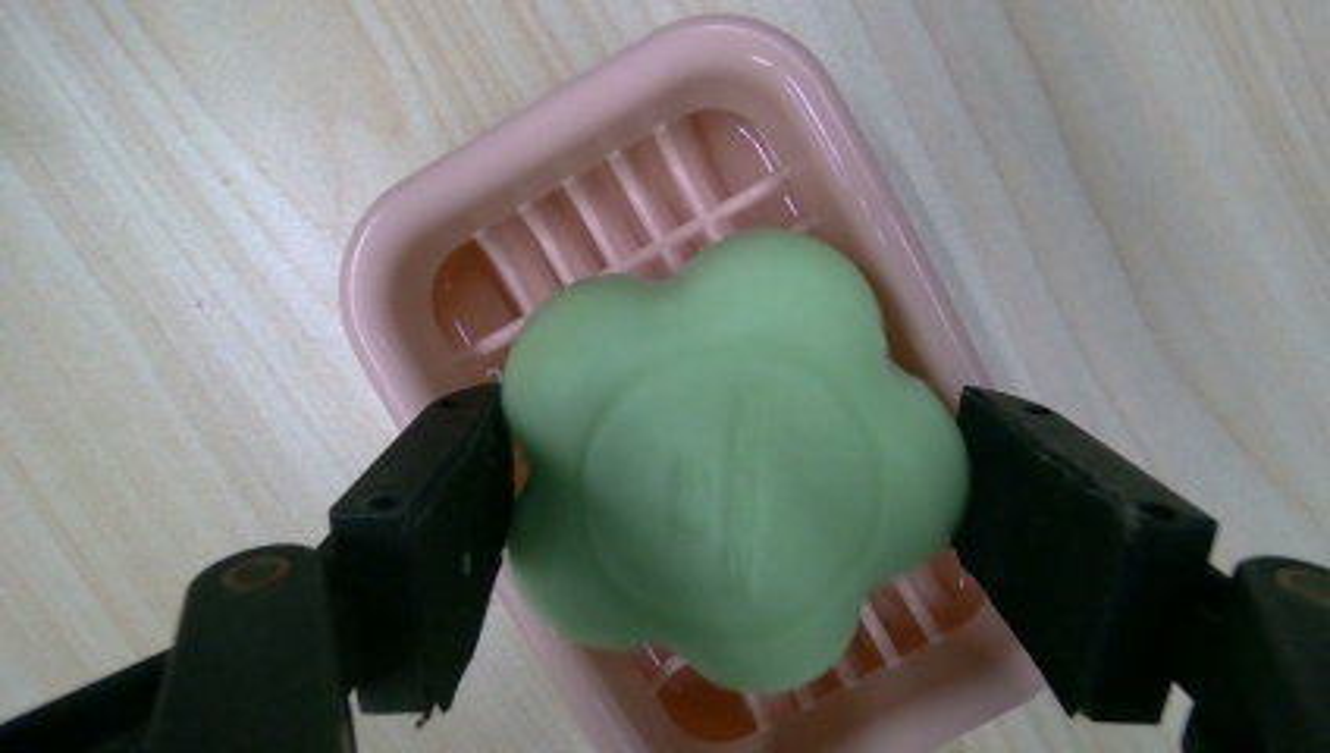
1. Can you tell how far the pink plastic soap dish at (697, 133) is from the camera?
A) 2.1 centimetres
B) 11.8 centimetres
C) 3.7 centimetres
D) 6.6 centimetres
B) 11.8 centimetres
